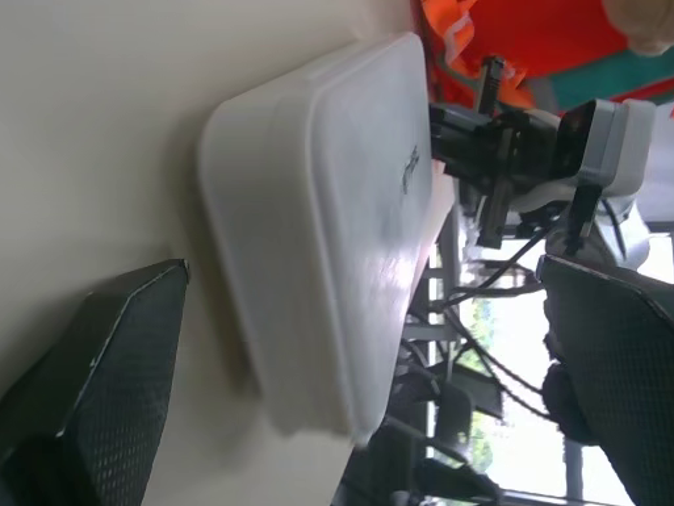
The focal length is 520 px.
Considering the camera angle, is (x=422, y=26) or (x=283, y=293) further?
(x=422, y=26)

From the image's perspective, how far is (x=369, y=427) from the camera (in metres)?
0.117

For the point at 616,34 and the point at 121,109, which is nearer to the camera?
the point at 121,109

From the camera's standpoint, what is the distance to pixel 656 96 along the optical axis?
1.483ft

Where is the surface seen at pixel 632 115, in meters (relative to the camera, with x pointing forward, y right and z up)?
(0.253, 0.141, 0.066)

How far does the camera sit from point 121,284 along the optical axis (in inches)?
3.00

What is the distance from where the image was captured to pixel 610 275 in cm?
8.2

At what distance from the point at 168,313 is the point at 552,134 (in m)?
0.268

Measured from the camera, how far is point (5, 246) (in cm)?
7.0

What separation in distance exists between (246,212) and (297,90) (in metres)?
0.024

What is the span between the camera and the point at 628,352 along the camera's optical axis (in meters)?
0.075

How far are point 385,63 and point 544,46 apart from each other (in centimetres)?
36.5

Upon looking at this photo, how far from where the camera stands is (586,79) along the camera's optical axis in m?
0.453

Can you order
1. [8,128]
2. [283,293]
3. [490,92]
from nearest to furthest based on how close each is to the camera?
1. [8,128]
2. [283,293]
3. [490,92]

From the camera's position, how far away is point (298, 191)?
0.088 metres

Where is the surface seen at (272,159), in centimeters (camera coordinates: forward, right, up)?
(8.8, -1.1, 1.6)

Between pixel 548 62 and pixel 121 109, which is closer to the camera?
pixel 121 109

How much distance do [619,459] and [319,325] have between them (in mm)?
52

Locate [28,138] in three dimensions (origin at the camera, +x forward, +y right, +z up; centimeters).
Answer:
(7.2, -4.5, 1.7)

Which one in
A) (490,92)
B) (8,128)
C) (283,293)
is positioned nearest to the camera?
(8,128)

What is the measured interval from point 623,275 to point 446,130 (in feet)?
0.789

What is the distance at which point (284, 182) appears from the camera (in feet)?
0.290

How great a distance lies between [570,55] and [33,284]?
0.475m
